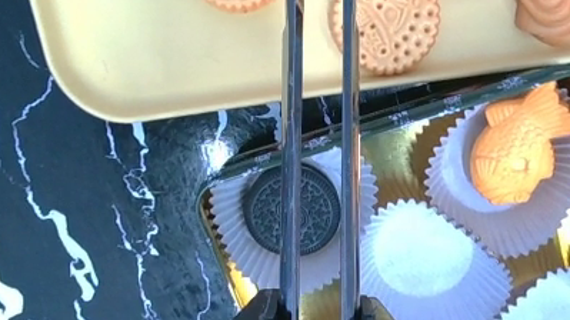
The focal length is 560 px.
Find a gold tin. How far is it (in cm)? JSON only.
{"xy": [207, 210], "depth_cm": 24.9}
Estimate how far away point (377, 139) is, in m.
0.248
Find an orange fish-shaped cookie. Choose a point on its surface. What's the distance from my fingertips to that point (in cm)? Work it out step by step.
Where the fingertips would meet: pixel (322, 309), depth ≈ 14.9 cm
Orange fish-shaped cookie: pixel (525, 146), depth ≈ 24.4 cm
Ahead = object depth − fingertip depth = 24.4 − 14.9 = 9.5 cm
Right of the fingertips ≈ 8.8 cm
Down from the fingertips ≈ -5.9 cm
Straight-line distance = √(ahead² + right² + down²) = √(9.5² + 8.8² + (-5.9)²) = 14.2 cm
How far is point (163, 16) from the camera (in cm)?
25.6
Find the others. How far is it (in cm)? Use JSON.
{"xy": [427, 253], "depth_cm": 27.2}
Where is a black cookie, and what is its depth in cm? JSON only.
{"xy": [265, 209], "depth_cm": 26.7}
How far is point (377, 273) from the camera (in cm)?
27.5
